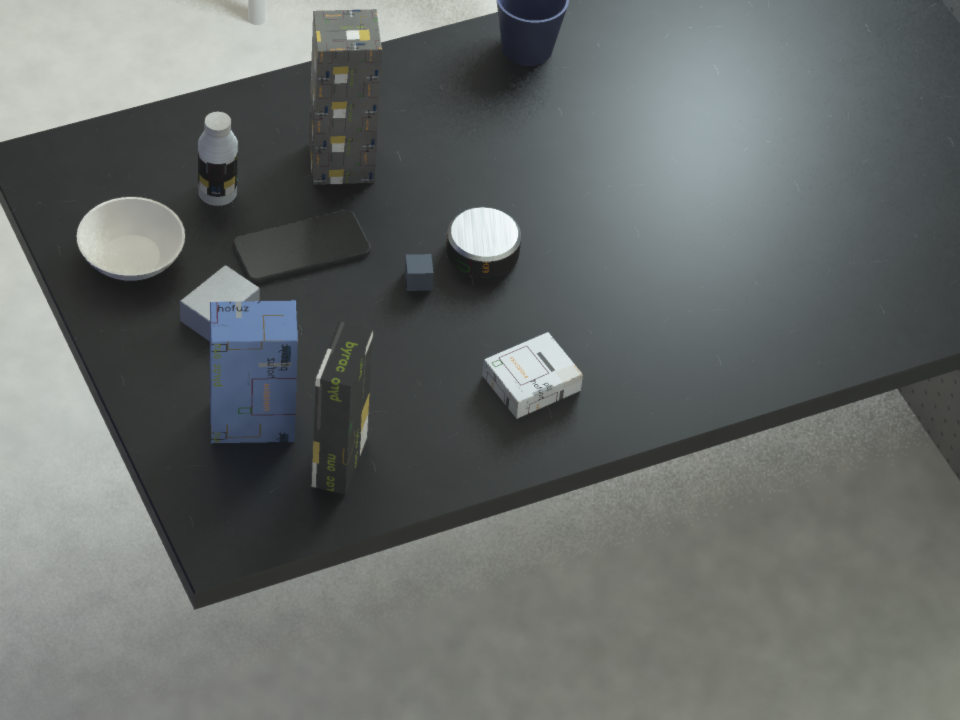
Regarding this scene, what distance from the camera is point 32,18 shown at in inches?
193.39

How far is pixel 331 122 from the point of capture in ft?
12.292

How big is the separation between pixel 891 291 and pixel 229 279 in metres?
0.765

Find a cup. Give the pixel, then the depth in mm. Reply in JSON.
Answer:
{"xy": [530, 29], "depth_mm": 3915}

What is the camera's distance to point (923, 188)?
3.882 m

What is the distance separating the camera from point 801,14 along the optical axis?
160.19 inches

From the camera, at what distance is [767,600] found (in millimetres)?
4278

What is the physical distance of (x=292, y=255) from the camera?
373.5 cm

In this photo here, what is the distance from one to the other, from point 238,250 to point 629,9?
0.643m

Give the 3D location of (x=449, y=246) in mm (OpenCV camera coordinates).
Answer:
(-35, -130, 3738)

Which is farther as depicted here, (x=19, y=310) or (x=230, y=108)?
(x=19, y=310)

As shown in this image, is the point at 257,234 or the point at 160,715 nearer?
the point at 257,234

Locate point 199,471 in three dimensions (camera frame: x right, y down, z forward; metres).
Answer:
(-0.304, 0.121, 3.530)

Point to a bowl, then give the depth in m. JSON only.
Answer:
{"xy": [130, 238], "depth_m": 3.742}

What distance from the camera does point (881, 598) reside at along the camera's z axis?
14.082 feet

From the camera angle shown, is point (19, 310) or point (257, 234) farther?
point (19, 310)

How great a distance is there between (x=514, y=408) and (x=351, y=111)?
409 mm

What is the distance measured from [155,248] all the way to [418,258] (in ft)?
0.993

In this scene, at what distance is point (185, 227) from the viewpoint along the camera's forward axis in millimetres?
3765
